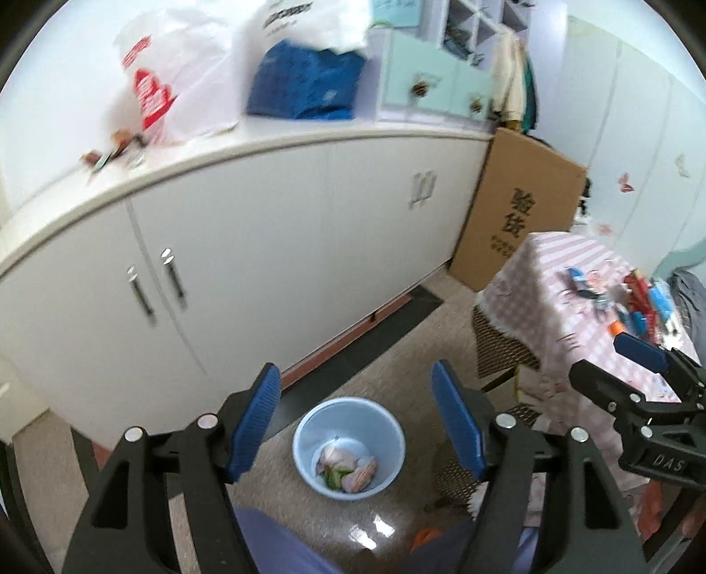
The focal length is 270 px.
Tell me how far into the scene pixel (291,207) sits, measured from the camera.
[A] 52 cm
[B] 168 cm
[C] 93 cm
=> A
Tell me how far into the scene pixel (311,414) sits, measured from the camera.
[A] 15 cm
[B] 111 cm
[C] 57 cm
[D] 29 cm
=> C
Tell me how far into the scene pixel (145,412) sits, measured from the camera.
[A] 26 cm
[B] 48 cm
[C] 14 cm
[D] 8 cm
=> B
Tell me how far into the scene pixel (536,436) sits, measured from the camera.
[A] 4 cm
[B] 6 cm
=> B
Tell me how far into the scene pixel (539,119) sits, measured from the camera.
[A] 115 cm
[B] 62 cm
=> A
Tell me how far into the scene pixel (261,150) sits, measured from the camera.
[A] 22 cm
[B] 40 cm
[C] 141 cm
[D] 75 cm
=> B
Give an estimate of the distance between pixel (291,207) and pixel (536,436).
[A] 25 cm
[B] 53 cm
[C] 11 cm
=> B
